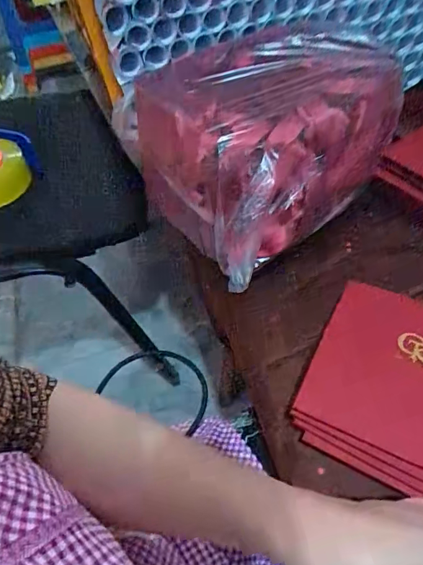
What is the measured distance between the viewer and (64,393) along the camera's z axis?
309 millimetres

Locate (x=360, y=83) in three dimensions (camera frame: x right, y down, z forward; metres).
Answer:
(0.137, -0.183, 0.399)

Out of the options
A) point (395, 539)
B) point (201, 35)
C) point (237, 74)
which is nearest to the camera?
point (395, 539)

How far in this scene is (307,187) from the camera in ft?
1.294

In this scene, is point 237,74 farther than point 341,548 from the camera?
Yes

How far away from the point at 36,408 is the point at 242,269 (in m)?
0.194

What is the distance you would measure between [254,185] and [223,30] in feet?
0.796

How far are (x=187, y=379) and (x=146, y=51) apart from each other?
0.676m

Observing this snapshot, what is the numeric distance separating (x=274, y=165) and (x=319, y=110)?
8.0 cm

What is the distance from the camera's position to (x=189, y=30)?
50.4 cm

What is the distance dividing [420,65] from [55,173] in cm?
58.9

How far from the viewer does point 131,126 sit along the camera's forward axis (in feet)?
1.762

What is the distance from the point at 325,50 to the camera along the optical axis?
1.434 feet

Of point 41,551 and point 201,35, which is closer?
point 41,551

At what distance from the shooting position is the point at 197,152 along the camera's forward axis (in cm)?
39.7

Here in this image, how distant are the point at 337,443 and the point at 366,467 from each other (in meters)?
0.026

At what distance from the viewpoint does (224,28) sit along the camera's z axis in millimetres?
492

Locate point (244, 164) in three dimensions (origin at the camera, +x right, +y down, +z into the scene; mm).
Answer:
(28, -100, 368)

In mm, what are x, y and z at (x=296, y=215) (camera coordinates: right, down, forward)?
(80, -63, 410)

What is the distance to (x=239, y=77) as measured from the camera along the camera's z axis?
0.429 meters

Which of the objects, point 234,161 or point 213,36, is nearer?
point 234,161

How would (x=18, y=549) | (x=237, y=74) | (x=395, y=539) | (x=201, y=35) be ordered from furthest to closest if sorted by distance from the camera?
(x=201, y=35) > (x=237, y=74) > (x=395, y=539) > (x=18, y=549)

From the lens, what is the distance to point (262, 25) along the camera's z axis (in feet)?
1.655
